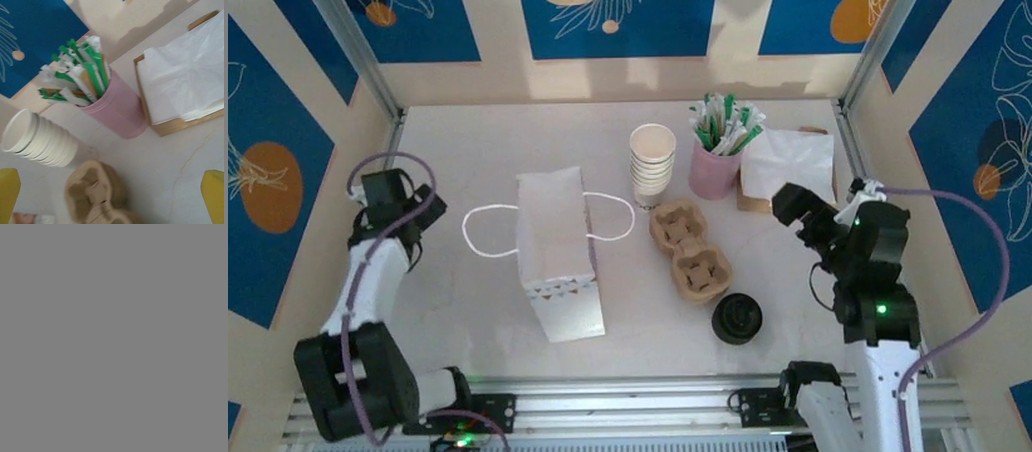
- Is the carrier at (100, 191) right of the gripper or left of it?
a) right
b) left
- b)
- tool tip to the pink cup at (115, 109), distance please
a) 10.3 in
b) 6.4 in
- a)
- How far must the jaws travel forward to reach the level of the cups at (36, 137)?
a) 8.0 in
b) 4.5 in
c) 1.5 in
d) 2.6 in
- a)
- Is the cups at (36, 137) further left than the gripper is?
a) Yes
b) No
- a)
